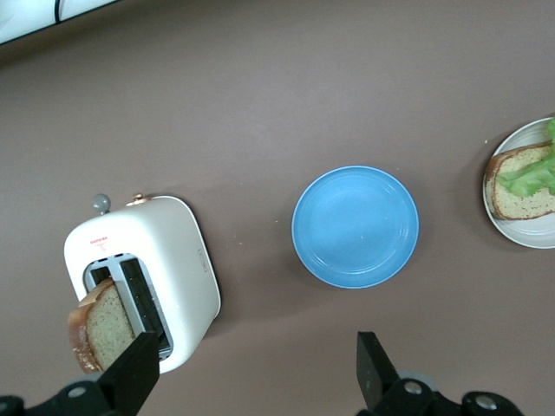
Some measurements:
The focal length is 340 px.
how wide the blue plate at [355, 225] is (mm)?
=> 199 mm
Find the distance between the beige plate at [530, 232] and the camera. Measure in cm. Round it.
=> 53 cm
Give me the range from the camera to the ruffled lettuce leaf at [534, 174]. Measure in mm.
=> 482 mm
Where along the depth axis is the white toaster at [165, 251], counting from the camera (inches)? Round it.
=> 17 in
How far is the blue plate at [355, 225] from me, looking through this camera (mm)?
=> 548 mm
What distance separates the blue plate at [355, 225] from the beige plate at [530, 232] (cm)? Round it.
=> 28 cm
